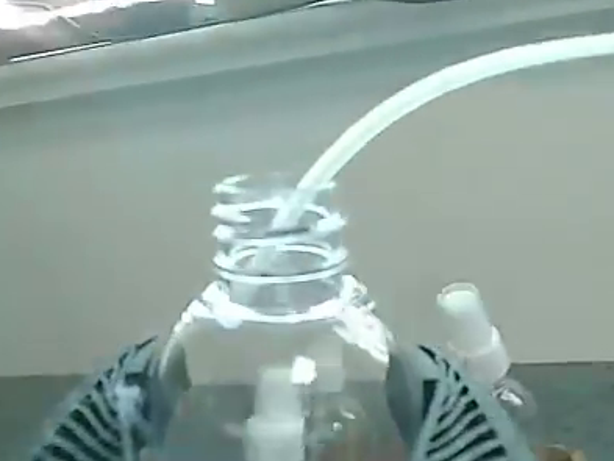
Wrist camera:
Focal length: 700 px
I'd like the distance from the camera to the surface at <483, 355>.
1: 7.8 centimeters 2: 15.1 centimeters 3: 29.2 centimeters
3
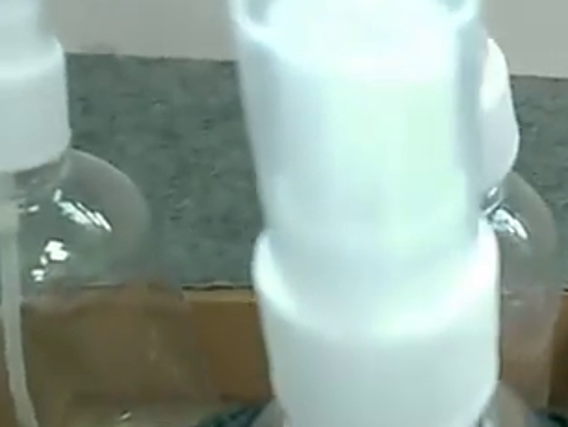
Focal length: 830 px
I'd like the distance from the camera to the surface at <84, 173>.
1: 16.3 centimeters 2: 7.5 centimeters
1
